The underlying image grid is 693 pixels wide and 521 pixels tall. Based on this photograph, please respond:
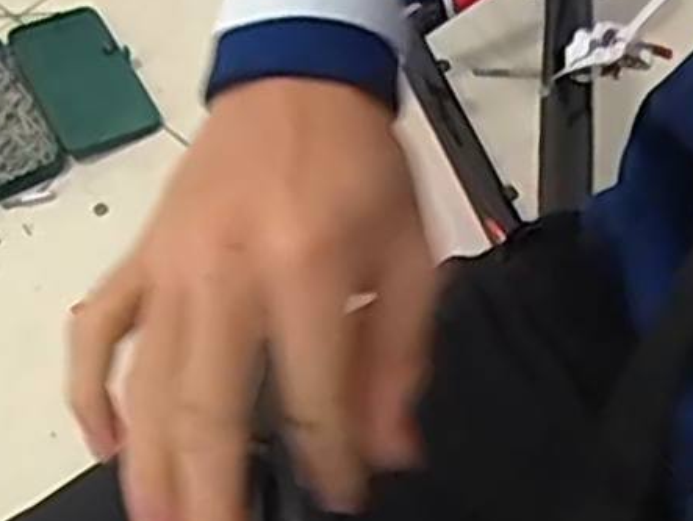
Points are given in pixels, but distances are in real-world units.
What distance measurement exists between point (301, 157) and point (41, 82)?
110.7 centimetres

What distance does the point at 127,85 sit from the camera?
4.339ft

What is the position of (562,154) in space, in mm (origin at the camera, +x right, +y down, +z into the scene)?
(220, -108, 1122)

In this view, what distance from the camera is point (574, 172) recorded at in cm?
111.1

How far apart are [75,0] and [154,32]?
0.139 meters

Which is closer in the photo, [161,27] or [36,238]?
[36,238]

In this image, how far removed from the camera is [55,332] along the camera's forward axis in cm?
114.3

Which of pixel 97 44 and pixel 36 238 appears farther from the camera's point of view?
pixel 97 44

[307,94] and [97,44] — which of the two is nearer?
[307,94]

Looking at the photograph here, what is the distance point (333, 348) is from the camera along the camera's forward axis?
295mm

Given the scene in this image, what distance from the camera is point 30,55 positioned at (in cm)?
136.2

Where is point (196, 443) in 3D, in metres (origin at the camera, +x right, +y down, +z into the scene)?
(-0.039, 0.048, 0.282)

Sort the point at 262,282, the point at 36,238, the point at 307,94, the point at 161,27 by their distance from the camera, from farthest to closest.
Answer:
the point at 161,27 > the point at 36,238 > the point at 307,94 > the point at 262,282

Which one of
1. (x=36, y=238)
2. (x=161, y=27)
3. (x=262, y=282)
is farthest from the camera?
(x=161, y=27)

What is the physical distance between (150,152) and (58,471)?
0.397 metres

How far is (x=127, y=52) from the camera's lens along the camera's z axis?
1344 millimetres

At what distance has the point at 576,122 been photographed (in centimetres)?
112.3

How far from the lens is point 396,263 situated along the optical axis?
311 mm

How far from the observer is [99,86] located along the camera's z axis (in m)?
1.326

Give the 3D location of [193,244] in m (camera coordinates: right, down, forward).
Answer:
(-0.043, -0.004, 0.306)

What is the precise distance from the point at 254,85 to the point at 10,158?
1008 millimetres

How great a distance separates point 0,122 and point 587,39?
2.249ft

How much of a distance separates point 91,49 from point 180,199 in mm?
1104
